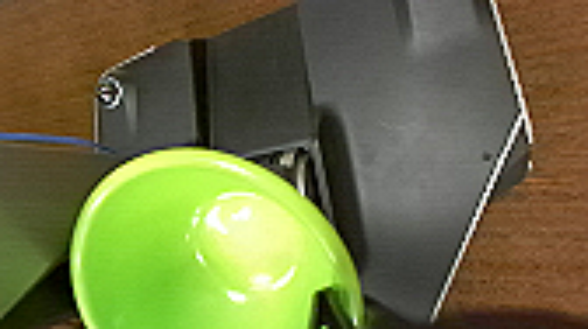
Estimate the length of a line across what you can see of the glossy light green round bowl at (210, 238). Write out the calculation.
True size ≈ 10.7 cm
Opposite edges: (75, 238), (337, 238)
Size in the image = 337 - 75 = 262 px
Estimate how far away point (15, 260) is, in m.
0.141
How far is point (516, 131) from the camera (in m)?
0.336
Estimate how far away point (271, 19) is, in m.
0.512
